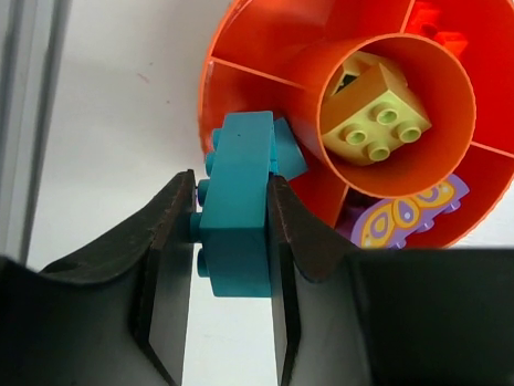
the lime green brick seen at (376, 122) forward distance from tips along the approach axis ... 3.2cm
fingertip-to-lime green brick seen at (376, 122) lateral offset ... 5.8cm to the right
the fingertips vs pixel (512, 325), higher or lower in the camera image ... higher
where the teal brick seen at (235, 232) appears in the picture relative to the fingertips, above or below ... below
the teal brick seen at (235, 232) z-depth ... 12.0cm
